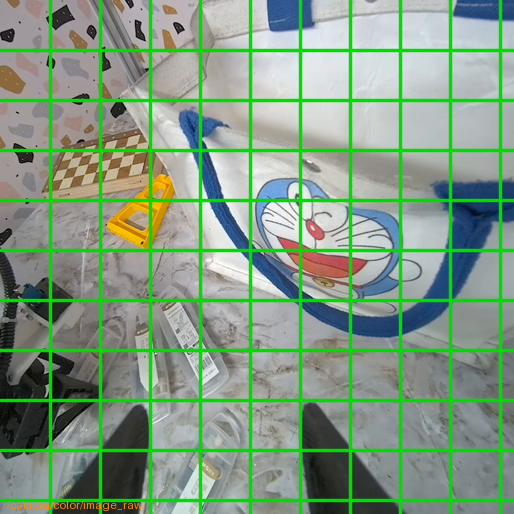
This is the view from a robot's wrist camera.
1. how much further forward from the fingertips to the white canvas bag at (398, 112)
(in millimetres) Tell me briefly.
244 mm more.
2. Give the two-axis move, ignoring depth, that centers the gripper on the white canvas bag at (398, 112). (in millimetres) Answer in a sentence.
Move 165 mm to the right and 79 mm up to align with the white canvas bag at (398, 112).
